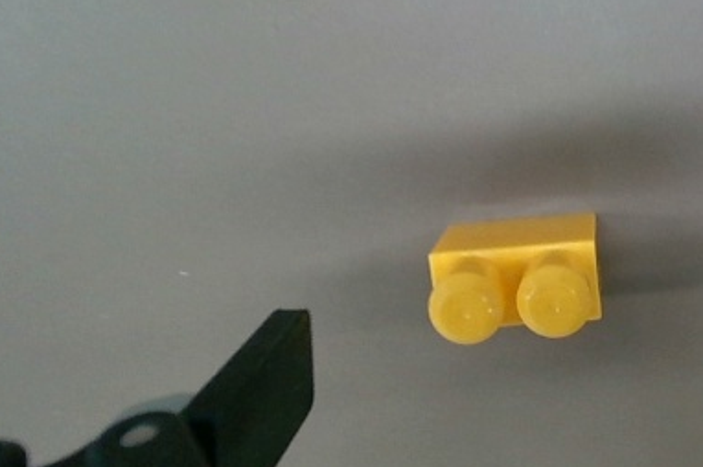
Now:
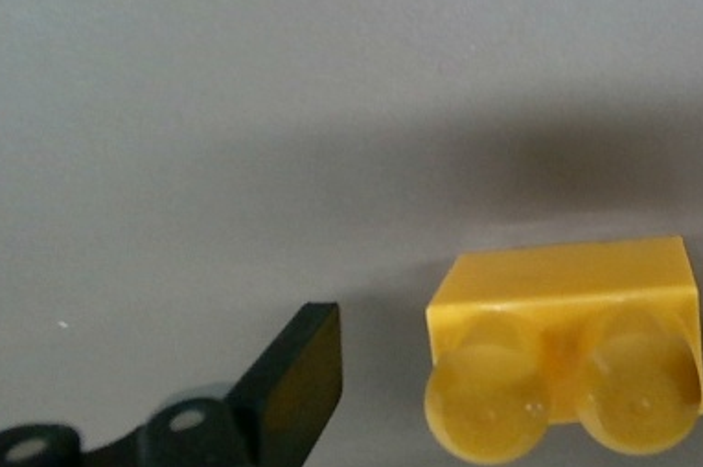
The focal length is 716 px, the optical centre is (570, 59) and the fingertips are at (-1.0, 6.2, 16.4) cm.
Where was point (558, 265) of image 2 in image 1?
[513, 231]
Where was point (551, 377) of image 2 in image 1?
[503, 293]
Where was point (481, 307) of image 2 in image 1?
[462, 254]
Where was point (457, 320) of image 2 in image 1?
[447, 261]
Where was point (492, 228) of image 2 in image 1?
[472, 207]
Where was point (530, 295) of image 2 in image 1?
[493, 247]
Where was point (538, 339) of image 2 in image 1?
[496, 271]
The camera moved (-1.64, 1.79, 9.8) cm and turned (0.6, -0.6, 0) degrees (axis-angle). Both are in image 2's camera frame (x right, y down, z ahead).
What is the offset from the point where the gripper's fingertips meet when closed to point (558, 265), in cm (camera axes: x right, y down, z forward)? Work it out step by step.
Same point in image 1: (513, 231)
Lens distortion: small
Corrected for the turn = (513, 231) rotated by (-0.6, 0.6, 0) degrees = (520, 239)
Shift in x = 520 - 558 = -38 px
Pixels from centre = 520 - 570 = -50 px
Depth = (focal length · move right - pixels from centre · move ahead) / shift = (716 · (-1.64) - (-50) · 9.8) / (-38) = (-1174.24 - (-490)) / (-38) = -684.24 / (-38) = 18.0 cm
Right of the camera = (x - centre x) · depth / focal length = (558 - 570) · 18.0 / 716 = -0.3 cm
Down from the camera = (y - centre y) · depth / focal length = (265 - 59) · 18.0 / 716 = 5.2 cm
From the fingertips = (right, down, depth) - fingertips = (-0.3, 5.2, 18.0) - (-1.0, 6.2, 16.4) = (0.7, -1.0, 1.6) cm
If I closed now, would that point be between the fingertips? no
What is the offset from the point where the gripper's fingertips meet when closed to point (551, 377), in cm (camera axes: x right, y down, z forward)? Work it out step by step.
Same point in image 1: (503, 293)
Lens distortion: small
Corrected for the turn = (503, 293) rotated by (-0.6, 0.6, 0) degrees = (510, 301)
Shift in y = 301 - 377 = -76 px
Pixels from centre = 301 - 59 = 242 px
Depth = (focal length · move down - pixels from centre · move ahead) / shift = (716 · 1.79 - 242 · 9.8) / (-76) = (1281.64 - 2371.6) / (-76) = -1089.96 / (-76) = 14.3 cm
Right of the camera = (x - centre x) · depth / focal length = (551 - 570) · 14.3 / 716 = -0.4 cm
Down from the camera = (y - centre y) · depth / focal length = (377 - 59) · 14.3 / 716 = 6.4 cm
From the fingertips = (right, down, depth) - fingertips = (-0.4, 6.4, 14.3) - (-1.0, 6.2, 16.4) = (0.6, 0.2, -2.1) cm
If I closed now, would that point be between the fingertips? yes
